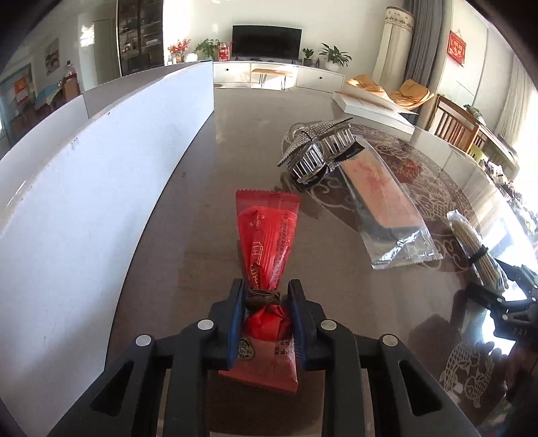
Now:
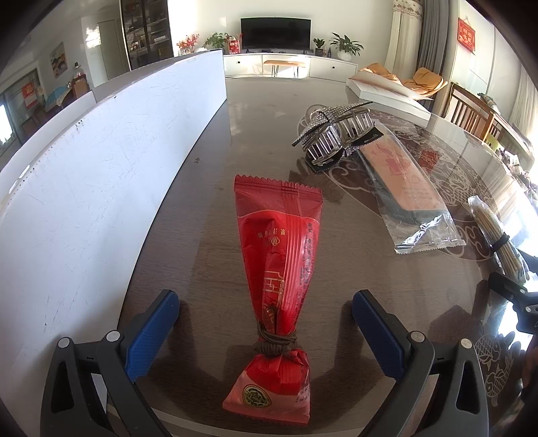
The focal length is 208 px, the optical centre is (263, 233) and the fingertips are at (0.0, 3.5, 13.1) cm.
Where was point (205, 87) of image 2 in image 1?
[193, 101]
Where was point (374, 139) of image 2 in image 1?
[355, 154]
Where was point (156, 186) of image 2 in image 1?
[144, 201]
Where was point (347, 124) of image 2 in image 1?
[329, 141]
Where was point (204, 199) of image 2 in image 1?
[190, 215]
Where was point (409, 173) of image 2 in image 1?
[388, 190]
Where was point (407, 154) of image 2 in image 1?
[387, 171]
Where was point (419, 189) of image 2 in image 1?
[398, 206]
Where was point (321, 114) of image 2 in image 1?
[304, 134]
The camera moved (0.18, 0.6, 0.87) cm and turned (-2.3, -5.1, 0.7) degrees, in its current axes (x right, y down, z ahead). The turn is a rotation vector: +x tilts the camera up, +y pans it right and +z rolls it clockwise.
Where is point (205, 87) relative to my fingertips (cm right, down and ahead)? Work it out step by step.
Same point in image 1: (193, 101)
Lens distortion: too large to triangulate
Depth ~ 21.6 cm
Right of the camera ~ -7.6 cm
Down from the camera ~ -19.1 cm
From the fingertips = (right, down, depth) - fingertips = (-7.6, -19.1, 21.6) - (0.0, 3.5, 13.1) = (-7.6, -22.6, 8.5) cm
Between the fingers? no
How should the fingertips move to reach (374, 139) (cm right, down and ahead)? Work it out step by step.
Same point in image 1: (355, 154)
Lens distortion: too large to triangulate
Depth ~ 17.1 cm
Right of the camera ~ 11.0 cm
Down from the camera ~ -9.4 cm
From the fingertips = (right, down, depth) - fingertips = (11.0, -9.4, 17.1) - (0.0, 3.5, 13.1) = (11.0, -12.9, 4.0) cm
Between the fingers? no
